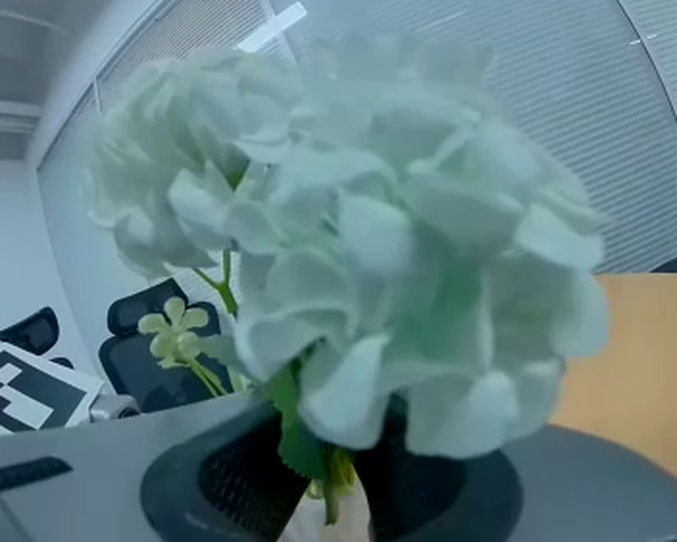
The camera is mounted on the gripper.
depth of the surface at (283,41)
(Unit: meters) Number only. 0.793
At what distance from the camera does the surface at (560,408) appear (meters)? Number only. 0.272
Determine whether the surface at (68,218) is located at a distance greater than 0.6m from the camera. yep
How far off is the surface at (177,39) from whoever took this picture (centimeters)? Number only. 91.1
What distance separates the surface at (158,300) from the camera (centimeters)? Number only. 107.1
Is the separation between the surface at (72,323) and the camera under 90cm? nope
